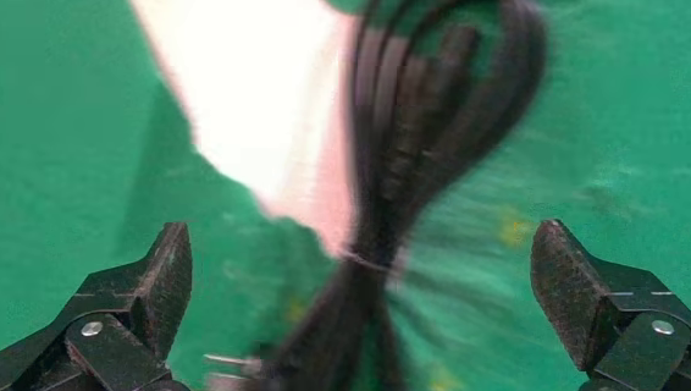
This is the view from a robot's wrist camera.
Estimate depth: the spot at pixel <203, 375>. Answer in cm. 20.0cm
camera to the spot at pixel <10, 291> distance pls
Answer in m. 0.249m
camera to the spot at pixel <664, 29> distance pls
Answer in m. 0.171m
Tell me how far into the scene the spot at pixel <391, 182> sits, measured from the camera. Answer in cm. 17.4cm
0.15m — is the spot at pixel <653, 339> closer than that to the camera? yes
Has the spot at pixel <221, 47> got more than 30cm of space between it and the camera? no
